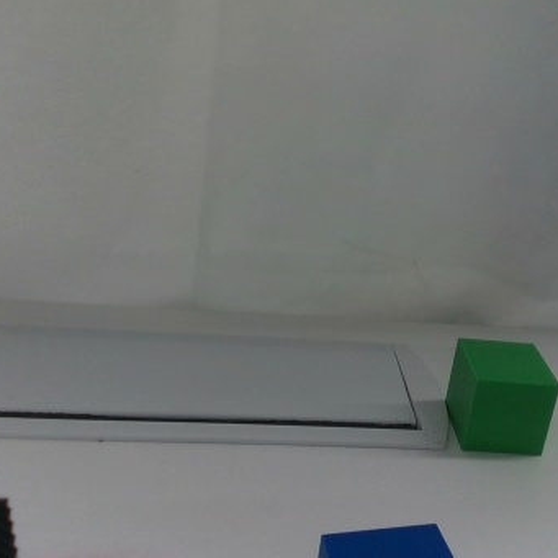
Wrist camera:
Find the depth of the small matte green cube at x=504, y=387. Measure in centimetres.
42.4
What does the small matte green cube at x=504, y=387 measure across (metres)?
0.067
